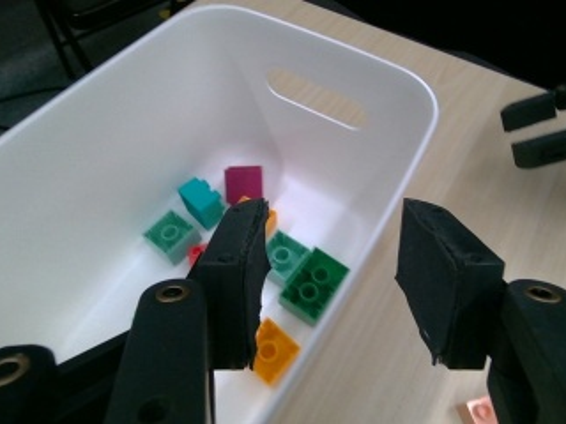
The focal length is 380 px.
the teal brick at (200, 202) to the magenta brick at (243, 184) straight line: 3.9 centimeters.
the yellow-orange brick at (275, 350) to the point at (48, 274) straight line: 15.6 centimeters.
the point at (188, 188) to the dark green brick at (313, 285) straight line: 12.9 centimeters.
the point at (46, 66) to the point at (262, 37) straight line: 152.4 centimeters.
